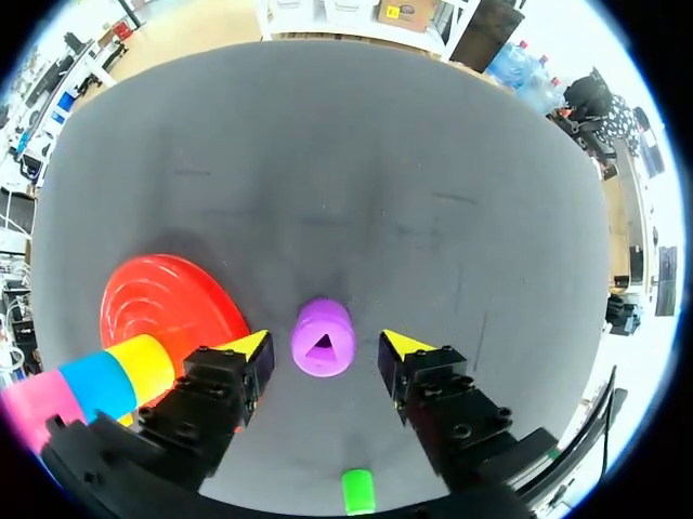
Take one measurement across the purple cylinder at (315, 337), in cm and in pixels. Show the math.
Physical size ≈ 2.8 cm
Opposite edges: (291, 337), (354, 337)
Size in pixels = 354 - 291 = 63 px
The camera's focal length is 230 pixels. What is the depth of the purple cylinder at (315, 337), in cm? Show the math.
Distance from the camera = focal length × physical size / size in pixels = 230 × 2.8 / 63 = 10.2 cm
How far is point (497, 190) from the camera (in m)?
0.163
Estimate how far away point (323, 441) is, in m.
0.144
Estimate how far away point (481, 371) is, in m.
0.151
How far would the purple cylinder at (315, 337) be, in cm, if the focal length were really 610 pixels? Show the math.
Distance from the camera = focal length × physical size / size in pixels = 610 × 2.8 / 63 = 27.1 cm
